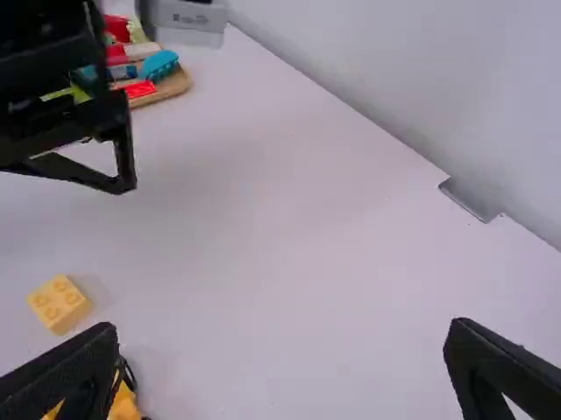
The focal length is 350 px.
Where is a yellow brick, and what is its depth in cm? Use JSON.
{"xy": [60, 303], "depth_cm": 26.4}
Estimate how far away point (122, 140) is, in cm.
18.0
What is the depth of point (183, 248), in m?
0.326
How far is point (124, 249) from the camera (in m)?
0.322
